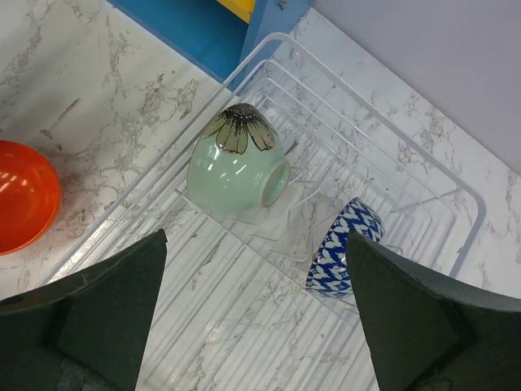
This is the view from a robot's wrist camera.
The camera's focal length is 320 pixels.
between the orange bowl at <29, 183> and the patterned bowl at <328, 280>, the one closer to the fingertips is the patterned bowl.
Out of the dish rack at <238, 325> and the pale grey-green flower-painted bowl at <239, 166>, the one positioned farther from the gripper's fingertips is the dish rack.
